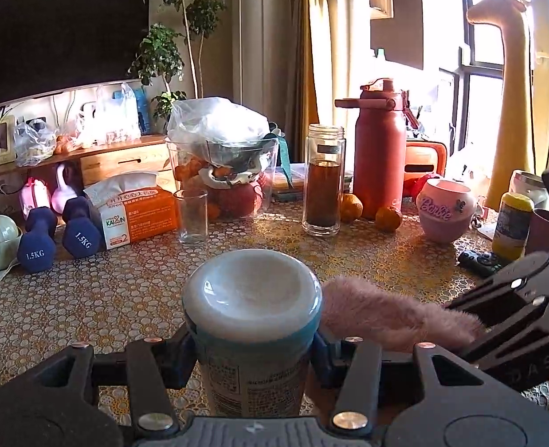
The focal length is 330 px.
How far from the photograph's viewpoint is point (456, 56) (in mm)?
2294

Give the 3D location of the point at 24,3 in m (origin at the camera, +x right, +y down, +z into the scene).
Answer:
(-1.321, -1.242, 1.117)

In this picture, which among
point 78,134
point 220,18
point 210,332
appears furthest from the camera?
point 220,18

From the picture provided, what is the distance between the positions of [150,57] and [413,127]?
1.437 m

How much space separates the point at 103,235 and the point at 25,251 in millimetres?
129

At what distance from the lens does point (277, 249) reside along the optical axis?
0.500 metres

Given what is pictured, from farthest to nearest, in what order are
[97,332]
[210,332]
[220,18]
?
[220,18], [97,332], [210,332]

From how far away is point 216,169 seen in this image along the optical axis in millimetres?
604

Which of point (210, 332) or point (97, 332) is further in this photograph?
point (97, 332)

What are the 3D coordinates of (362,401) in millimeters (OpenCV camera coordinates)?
(20, 39, 65)

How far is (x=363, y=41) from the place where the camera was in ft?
5.437

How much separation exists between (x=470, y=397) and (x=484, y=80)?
317.8cm

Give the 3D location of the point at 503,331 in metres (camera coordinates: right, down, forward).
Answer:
(0.109, 0.048, 0.123)

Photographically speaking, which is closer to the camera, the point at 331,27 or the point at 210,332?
the point at 210,332

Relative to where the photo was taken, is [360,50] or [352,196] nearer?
[352,196]

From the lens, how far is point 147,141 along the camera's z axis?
1.599 meters

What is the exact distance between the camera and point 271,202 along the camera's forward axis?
0.697 meters

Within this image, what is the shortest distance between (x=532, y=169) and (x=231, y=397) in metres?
1.170

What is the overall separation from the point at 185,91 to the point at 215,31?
41.1 centimetres

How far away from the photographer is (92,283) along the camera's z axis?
0.392 m

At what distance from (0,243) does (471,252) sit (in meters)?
0.732

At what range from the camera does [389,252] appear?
498mm

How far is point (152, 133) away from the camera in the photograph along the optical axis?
181.6 centimetres
